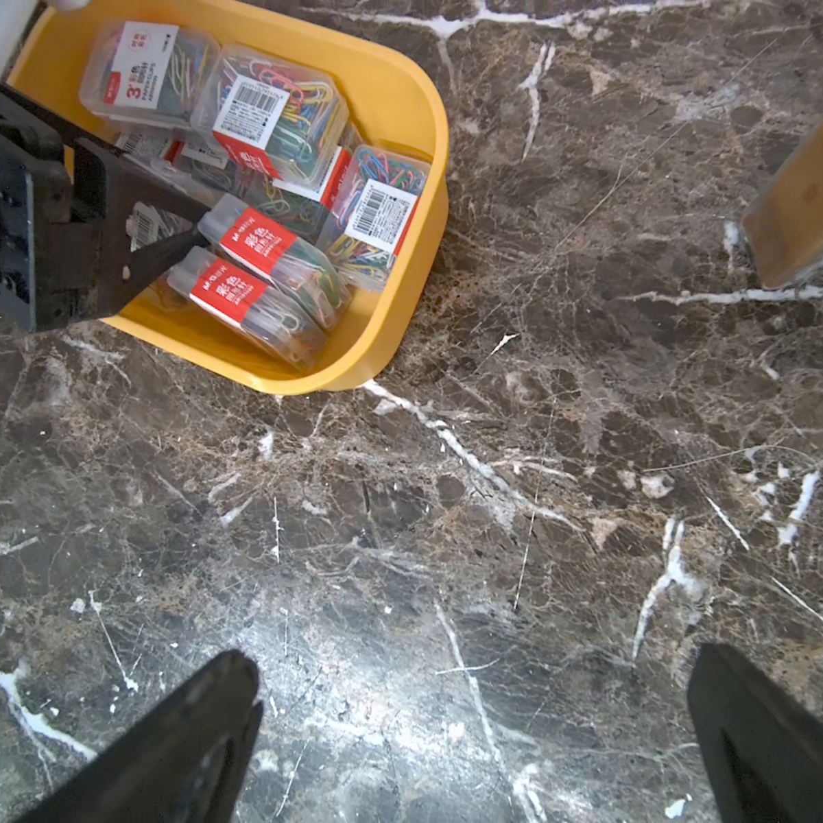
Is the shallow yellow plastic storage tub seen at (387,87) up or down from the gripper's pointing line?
up
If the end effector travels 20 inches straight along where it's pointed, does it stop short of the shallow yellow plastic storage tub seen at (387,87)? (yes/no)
no
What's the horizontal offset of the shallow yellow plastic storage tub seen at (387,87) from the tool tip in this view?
left by 0.046 meters
